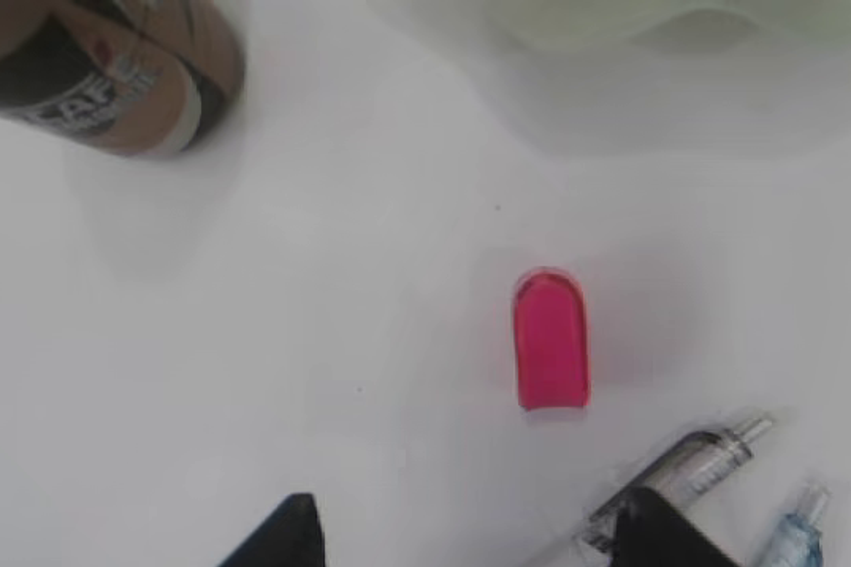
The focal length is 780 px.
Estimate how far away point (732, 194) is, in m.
0.228
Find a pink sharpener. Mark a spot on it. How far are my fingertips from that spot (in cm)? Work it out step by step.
Where the fingertips would meet: pixel (463, 512), depth ≈ 12.1 cm
Pink sharpener: pixel (550, 317), depth ≈ 20.1 cm
Forward = object depth − fingertip depth = 20.1 − 12.1 = 8.0 cm
Right of the fingertips ≈ 2.2 cm
Down from the fingertips ≈ -3.4 cm
Distance = √(forward² + right² + down²) = √(8.0² + 2.2² + (-3.4)²) = 9.0 cm
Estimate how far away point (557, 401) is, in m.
0.208
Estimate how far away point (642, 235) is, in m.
0.231
